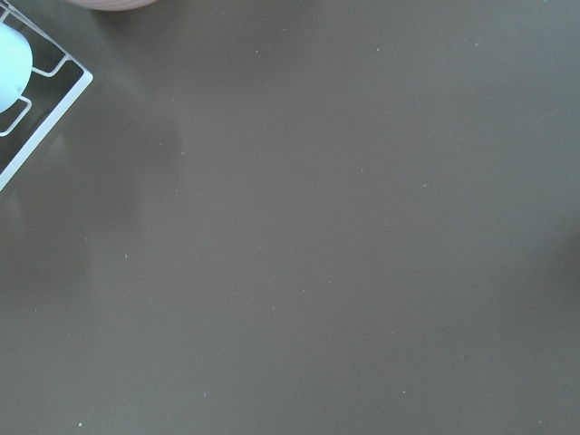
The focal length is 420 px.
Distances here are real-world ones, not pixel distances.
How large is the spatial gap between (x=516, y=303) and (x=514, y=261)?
37mm

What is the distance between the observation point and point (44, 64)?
1.302ft

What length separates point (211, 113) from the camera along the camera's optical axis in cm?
39.6

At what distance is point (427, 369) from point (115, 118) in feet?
1.216

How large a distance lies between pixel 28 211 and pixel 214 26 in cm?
25.0

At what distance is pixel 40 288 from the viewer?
15.75 inches

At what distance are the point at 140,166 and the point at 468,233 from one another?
0.309 meters

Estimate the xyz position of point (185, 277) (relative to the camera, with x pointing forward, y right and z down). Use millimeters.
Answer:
(393, -98, 54)

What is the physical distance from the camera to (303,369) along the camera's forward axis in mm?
384

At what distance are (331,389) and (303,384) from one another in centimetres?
2.6

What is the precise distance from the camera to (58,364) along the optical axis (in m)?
0.397

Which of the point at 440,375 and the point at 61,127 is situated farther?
the point at 61,127

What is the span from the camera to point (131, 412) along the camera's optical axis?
39.2 cm

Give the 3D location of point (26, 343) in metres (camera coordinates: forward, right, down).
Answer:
(0.399, -0.251, 0.118)

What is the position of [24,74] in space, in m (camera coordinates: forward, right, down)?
(0.321, -0.203, -0.111)

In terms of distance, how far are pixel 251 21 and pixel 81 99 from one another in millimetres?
179

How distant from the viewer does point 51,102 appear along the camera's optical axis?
39.9 centimetres

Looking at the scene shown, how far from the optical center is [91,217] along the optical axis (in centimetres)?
39.9

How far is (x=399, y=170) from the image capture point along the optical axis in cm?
38.5
